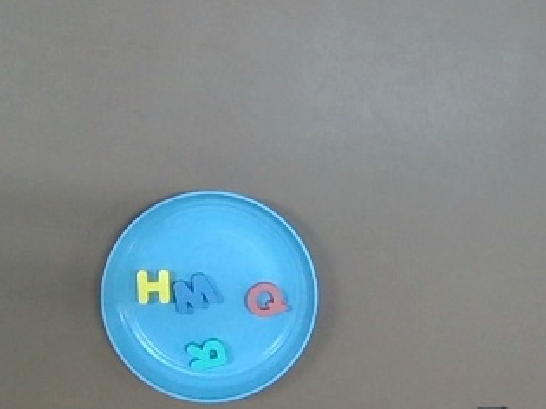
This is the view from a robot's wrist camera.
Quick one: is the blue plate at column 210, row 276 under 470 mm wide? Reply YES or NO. YES
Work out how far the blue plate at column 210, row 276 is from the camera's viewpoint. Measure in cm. 63.1 cm
